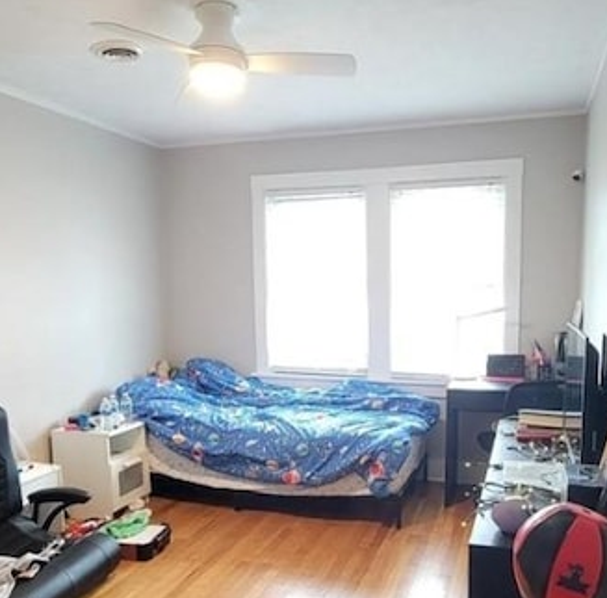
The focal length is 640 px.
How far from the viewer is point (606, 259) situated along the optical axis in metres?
2.90

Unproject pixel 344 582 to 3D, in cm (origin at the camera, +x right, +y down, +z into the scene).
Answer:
(20, 138, 298)

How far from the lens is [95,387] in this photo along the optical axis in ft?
14.2

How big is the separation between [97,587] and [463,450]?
255 cm

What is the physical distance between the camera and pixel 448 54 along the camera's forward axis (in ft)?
10.4

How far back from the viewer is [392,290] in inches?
185

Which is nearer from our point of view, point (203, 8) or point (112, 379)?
point (203, 8)

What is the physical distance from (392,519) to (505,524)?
86.2 inches

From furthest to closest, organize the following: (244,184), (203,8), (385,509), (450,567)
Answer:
1. (244,184)
2. (385,509)
3. (450,567)
4. (203,8)

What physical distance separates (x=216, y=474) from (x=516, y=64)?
113 inches

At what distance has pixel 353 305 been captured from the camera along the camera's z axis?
15.8ft

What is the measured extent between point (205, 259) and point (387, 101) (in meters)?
1.96

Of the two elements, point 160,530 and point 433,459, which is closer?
point 160,530

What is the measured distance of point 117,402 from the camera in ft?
13.9

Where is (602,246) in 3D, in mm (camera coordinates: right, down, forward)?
(1432, -242, 3056)

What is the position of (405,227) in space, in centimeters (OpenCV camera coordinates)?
(75, -50, 469)

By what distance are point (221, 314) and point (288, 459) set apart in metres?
1.71

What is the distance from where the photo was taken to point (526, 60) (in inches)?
128

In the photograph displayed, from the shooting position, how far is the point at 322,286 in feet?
16.1

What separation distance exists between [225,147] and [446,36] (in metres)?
2.52

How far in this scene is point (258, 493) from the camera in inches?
154

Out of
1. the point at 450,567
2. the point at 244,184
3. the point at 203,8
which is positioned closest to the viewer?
the point at 203,8

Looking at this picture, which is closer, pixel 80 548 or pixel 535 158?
pixel 80 548
